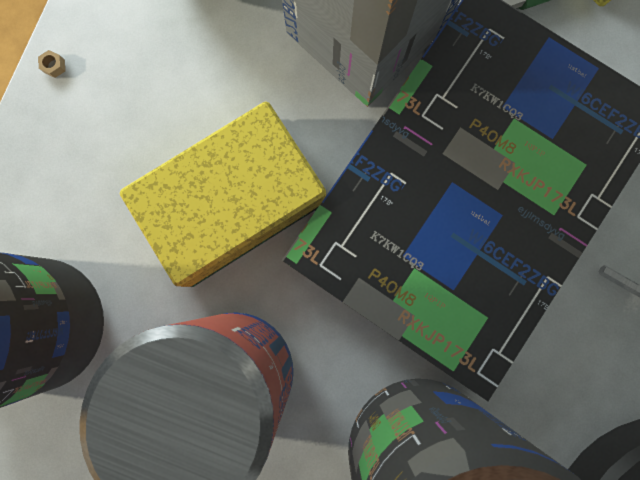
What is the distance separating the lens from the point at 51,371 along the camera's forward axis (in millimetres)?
248

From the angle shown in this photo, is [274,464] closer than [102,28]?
Yes

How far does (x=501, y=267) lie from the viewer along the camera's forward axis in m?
0.27

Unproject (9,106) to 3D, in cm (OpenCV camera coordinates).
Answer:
(-18.7, -8.0, 30.8)

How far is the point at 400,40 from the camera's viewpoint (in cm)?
24.9

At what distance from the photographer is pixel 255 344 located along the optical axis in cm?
20.3

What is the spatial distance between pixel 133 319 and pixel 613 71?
30.4 cm

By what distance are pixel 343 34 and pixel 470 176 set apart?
101 millimetres

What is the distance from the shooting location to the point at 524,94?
283mm

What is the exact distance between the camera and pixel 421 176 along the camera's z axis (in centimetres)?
27.9

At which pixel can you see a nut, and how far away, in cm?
(47,59), 30.8 cm

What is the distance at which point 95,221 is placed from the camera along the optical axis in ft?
0.99

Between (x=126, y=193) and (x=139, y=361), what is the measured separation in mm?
126

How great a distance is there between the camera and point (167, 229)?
0.881ft

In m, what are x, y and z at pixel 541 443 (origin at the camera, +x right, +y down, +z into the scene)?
(0.124, 0.114, 0.285)

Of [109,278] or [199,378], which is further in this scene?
[109,278]

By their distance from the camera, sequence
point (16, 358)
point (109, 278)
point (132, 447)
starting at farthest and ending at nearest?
point (109, 278)
point (16, 358)
point (132, 447)

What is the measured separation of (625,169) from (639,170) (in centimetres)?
3.2
